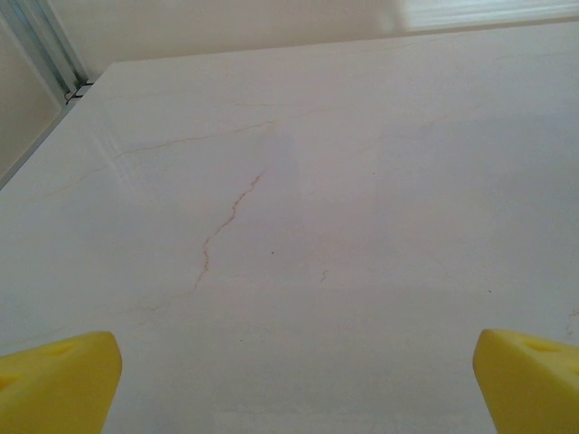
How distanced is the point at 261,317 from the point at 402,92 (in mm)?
236

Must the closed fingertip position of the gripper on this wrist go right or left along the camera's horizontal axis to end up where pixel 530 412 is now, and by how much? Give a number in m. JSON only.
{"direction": "right", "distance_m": 0.048}

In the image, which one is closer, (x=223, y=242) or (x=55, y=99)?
(x=223, y=242)

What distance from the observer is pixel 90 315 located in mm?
191

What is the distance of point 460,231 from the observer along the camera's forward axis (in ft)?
0.667

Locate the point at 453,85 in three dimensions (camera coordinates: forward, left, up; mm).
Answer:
(310, -144, 115)

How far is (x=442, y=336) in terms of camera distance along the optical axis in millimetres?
163

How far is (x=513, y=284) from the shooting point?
0.580ft

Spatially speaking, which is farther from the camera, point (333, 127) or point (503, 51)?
point (503, 51)

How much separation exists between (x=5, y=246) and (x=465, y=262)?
0.287 metres

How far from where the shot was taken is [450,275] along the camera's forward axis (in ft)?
0.605

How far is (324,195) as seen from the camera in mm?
235

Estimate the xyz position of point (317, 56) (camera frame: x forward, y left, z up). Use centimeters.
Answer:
(37.9, -2.9, 17.1)

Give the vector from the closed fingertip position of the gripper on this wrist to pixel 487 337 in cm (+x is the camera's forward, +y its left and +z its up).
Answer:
(-0.5, -4.8, 0.4)

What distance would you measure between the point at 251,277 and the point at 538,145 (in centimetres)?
21.8

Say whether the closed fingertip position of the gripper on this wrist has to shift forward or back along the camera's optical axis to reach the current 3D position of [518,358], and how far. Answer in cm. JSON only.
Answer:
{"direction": "back", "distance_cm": 1.8}

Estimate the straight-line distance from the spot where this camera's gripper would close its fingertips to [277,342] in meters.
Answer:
0.081

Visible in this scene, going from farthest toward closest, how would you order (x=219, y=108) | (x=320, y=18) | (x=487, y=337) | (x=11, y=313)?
(x=320, y=18) > (x=219, y=108) > (x=11, y=313) > (x=487, y=337)

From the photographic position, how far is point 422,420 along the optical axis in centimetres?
14.1

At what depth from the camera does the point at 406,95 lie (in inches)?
12.08

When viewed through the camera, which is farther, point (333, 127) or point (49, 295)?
point (333, 127)

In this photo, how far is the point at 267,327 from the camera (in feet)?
0.576

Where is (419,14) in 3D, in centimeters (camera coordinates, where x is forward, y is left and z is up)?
(38.5, -14.2, 22.2)

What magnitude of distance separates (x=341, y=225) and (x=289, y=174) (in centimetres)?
6.0

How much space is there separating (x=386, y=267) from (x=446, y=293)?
32mm

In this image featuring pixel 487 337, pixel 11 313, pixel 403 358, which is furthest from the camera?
pixel 11 313

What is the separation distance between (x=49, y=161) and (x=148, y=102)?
0.105 metres
